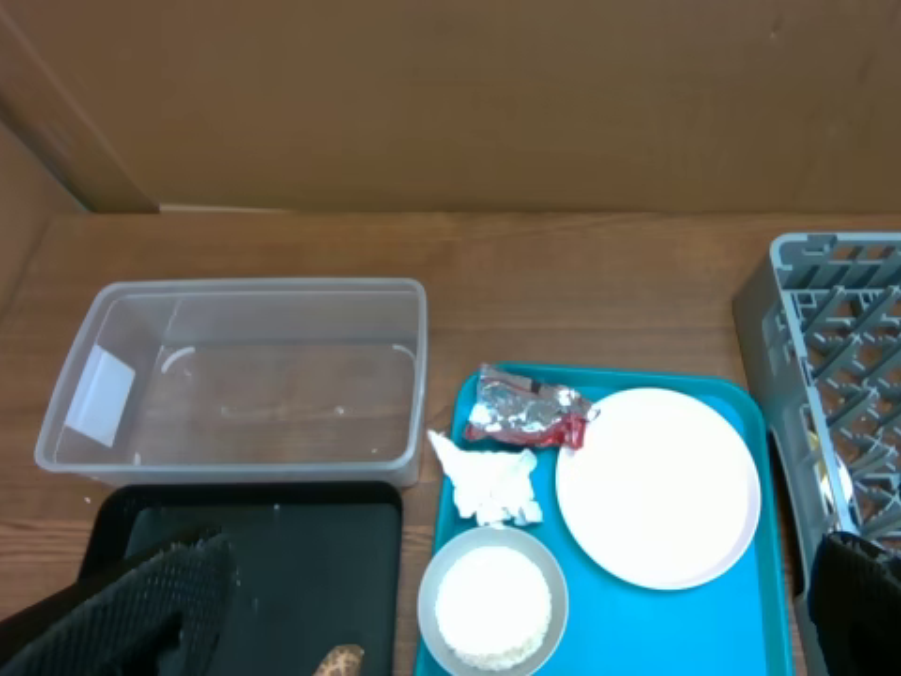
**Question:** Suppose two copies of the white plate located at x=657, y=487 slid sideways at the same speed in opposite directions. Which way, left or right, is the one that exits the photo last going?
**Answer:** left

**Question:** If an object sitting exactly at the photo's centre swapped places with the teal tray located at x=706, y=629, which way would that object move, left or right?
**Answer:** right

